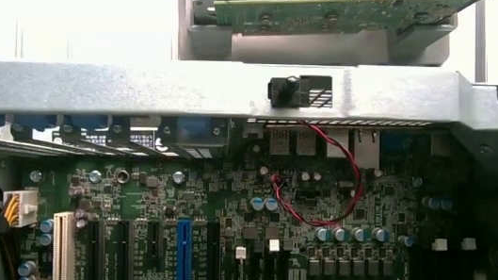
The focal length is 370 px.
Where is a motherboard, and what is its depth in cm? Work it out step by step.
Position in the image: (149, 250)
Endpoints: (27, 267), (446, 236)
Size in the image = √((446 − 27)² + (267 − 236)²) = 420 px
Physical size ≈ 29.6 cm
Depth = focal length × physical size ÷ size in the image = 370 × 29.6 ÷ 420 = 26.1 cm
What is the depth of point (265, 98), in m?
0.114
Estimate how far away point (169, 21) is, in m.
0.278
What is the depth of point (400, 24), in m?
0.242
